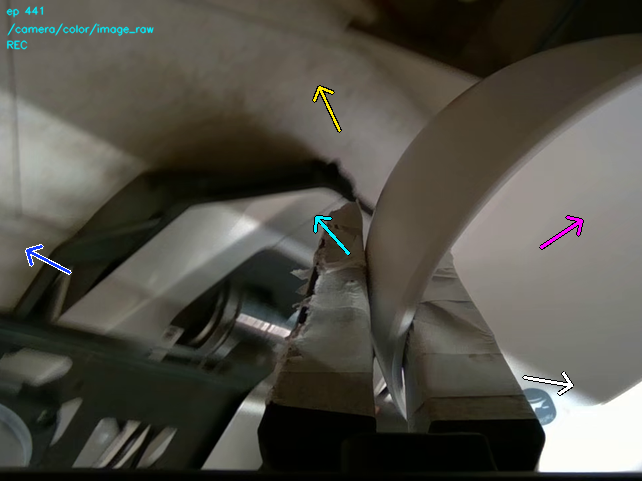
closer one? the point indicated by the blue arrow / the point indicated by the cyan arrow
Closer: the point indicated by the cyan arrow

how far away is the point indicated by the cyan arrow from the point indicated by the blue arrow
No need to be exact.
Roughly 449 mm in a straight line.

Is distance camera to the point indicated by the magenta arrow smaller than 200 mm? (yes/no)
yes

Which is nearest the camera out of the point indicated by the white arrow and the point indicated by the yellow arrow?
The closer one is the point indicated by the white arrow.

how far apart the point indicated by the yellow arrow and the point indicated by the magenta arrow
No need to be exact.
Around 584 mm.

